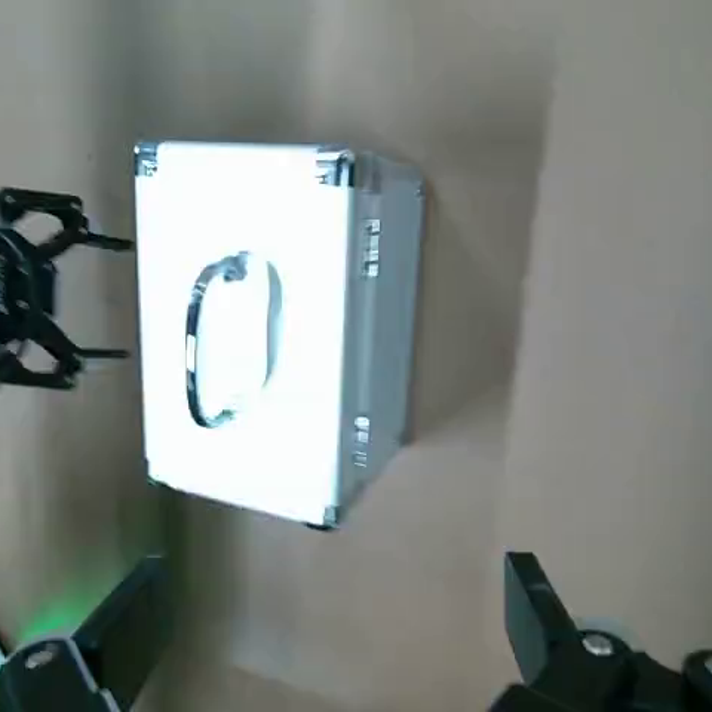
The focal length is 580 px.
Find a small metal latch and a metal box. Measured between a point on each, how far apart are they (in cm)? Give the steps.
Small metal latch: pixel (374, 226), depth ≈ 37.3 cm
Metal box: pixel (278, 251), depth ≈ 35.2 cm
Difference in the image plane ≈ 6.2 cm
Depth difference = 37.3 - 35.2 = 2.1 cm
Distance = √(difference in the image plane² + depth difference²) = √(6.2² + 2.1²) = 6.5 cm
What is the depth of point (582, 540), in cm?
49.0
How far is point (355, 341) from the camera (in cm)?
37.2
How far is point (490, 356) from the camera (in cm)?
48.1
